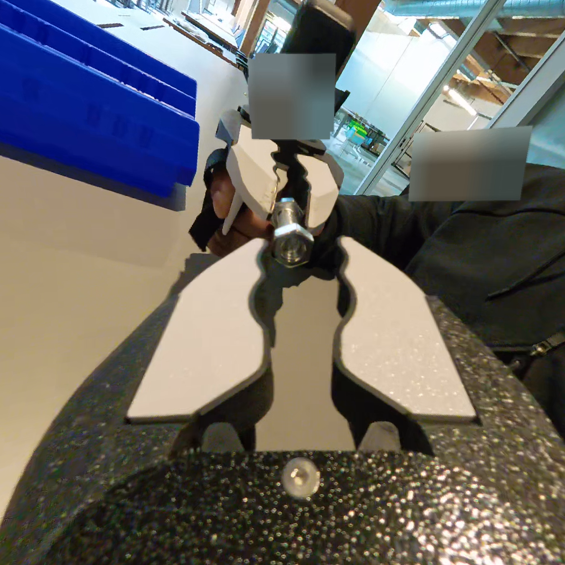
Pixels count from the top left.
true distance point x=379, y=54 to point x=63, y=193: 449.6 cm
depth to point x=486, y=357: 7.4 cm
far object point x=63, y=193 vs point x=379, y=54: point x=379, y=54
